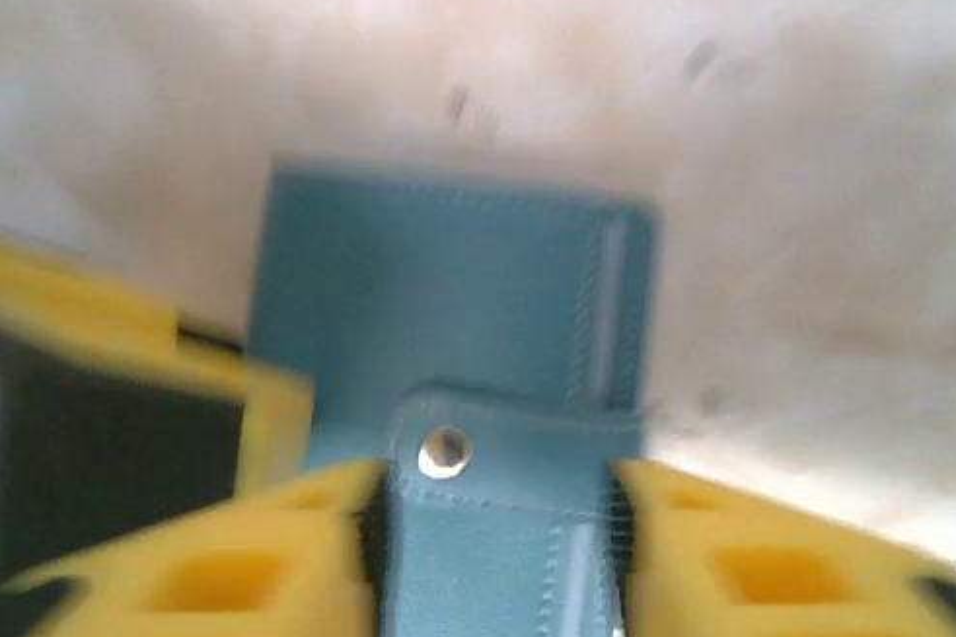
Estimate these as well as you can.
Seen from the camera, the metal snap lies at a depth of 15 cm.
Edge to edge, the metal snap spans 1 cm.
